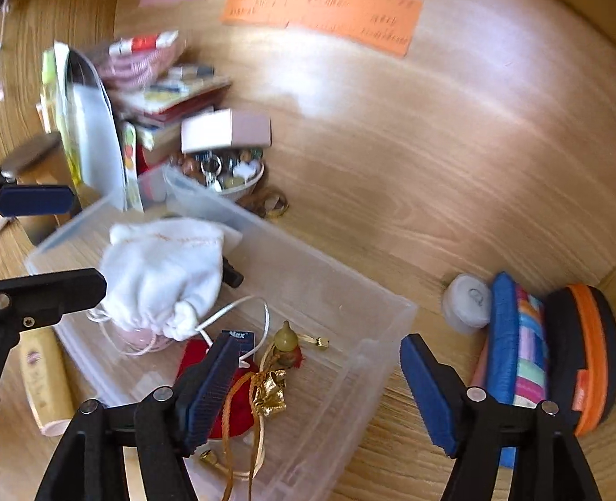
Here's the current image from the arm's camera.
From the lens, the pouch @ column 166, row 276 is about 0.14m away.
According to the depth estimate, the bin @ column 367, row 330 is 0.21m from the camera.
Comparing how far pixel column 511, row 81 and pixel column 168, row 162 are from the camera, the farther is pixel column 168, row 162.
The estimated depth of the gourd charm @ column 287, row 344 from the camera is 0.18m.
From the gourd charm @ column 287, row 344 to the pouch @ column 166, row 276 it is 0.09m.
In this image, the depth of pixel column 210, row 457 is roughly 0.14m.
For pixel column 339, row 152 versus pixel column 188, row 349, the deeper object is pixel column 339, row 152.
